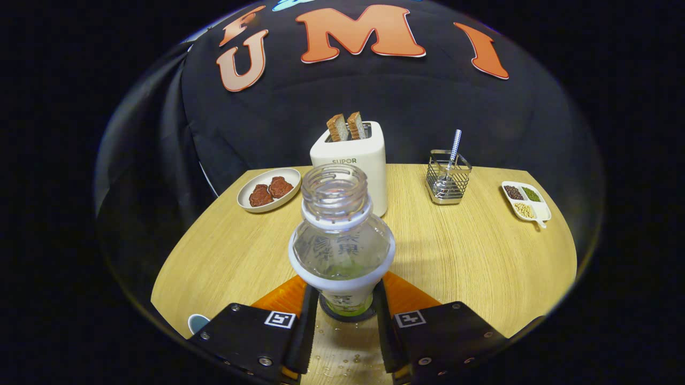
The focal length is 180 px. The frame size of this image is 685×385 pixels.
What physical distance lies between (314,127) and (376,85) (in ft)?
0.84

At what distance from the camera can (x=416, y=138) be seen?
0.47 m

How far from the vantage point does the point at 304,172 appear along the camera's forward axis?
573 millimetres

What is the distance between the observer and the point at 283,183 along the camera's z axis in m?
0.47

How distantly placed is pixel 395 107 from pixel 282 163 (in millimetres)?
493

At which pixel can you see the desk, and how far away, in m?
(471, 256), 0.228 m

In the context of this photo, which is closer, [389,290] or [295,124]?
[389,290]

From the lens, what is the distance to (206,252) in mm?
324

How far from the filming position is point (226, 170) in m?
0.79

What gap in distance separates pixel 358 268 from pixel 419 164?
0.50 m

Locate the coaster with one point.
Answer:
[342, 315]

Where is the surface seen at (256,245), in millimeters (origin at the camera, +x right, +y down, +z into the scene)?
(-196, 113, 332)

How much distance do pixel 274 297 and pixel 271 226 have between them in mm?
313

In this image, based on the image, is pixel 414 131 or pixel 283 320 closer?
pixel 283 320

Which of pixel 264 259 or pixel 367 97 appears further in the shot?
pixel 367 97

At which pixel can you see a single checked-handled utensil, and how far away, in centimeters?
(455, 145), 32.6 centimeters

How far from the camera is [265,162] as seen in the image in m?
0.69

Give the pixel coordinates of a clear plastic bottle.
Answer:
(341, 243)

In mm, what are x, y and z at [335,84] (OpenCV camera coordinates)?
(-34, -386, 408)

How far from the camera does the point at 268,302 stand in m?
0.08

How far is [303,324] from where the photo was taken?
6.7cm
